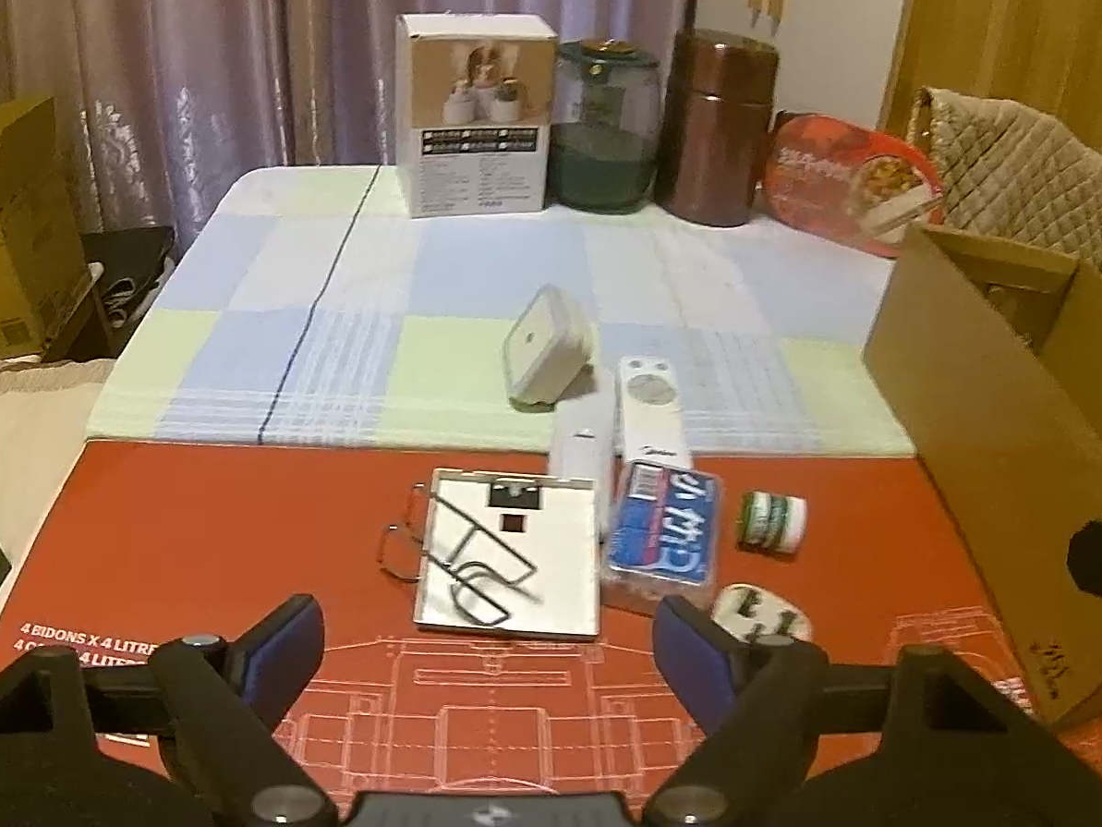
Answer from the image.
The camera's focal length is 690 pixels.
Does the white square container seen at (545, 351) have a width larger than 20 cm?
no
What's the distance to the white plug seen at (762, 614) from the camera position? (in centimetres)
31.1 cm
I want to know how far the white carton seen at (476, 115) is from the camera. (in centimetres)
58.0 cm
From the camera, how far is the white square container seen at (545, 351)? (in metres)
0.416 m
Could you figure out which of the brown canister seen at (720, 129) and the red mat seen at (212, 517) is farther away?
the brown canister
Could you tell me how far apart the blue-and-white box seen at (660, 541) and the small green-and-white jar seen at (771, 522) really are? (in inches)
2.8 in
